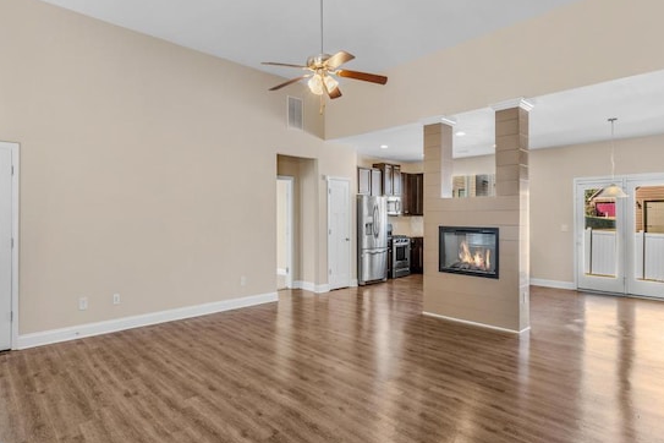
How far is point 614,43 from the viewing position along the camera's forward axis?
391 centimetres

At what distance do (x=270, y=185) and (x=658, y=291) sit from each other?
7.16 meters

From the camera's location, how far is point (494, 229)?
4984mm

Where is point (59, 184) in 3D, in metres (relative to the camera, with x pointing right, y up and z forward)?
(-3.18, 0.44, 4.24)

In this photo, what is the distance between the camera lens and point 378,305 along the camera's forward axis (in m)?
6.21

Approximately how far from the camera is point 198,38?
4951 mm

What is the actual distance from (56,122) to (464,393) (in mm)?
5108

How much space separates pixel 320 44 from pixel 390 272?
543cm

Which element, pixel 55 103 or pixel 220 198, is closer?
pixel 55 103

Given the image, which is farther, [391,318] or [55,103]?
[391,318]

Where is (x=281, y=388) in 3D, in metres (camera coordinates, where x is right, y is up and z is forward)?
(-0.43, -1.40, 3.19)

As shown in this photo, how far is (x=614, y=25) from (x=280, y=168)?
5238 millimetres

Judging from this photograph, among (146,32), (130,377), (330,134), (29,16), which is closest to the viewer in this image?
(130,377)

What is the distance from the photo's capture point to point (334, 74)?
3.42 m

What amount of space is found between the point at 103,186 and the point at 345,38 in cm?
364

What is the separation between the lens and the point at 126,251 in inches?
188

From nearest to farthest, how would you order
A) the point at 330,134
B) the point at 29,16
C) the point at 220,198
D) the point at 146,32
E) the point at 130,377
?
the point at 130,377, the point at 29,16, the point at 146,32, the point at 220,198, the point at 330,134

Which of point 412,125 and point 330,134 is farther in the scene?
point 330,134

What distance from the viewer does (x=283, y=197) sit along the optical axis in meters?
7.95

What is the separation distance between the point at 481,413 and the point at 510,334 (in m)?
2.22

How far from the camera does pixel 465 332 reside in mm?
4843

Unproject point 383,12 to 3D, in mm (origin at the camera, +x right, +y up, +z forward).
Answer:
(590, 2421, 4285)

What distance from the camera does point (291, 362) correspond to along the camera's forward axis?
3.75m
